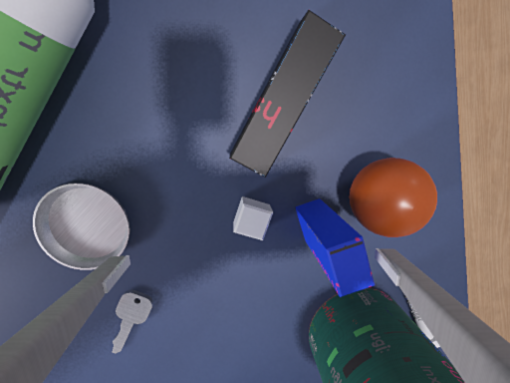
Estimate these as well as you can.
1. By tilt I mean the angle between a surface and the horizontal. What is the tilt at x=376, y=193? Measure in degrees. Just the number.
51
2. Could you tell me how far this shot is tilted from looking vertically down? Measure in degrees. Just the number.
14
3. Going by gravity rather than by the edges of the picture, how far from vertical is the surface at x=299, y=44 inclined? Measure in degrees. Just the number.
89
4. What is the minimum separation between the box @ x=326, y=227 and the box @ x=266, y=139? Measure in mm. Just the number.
30
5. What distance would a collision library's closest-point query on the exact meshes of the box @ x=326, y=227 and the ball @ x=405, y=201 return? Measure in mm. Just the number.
12
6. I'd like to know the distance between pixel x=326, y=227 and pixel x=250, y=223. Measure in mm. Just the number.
42
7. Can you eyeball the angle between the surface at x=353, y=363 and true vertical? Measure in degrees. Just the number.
0
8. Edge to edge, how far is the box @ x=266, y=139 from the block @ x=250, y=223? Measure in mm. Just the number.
18
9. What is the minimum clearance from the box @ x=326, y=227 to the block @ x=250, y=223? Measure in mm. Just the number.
16
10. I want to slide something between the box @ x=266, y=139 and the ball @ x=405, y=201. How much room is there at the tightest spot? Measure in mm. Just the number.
44
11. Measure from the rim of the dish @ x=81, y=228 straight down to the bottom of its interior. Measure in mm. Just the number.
7
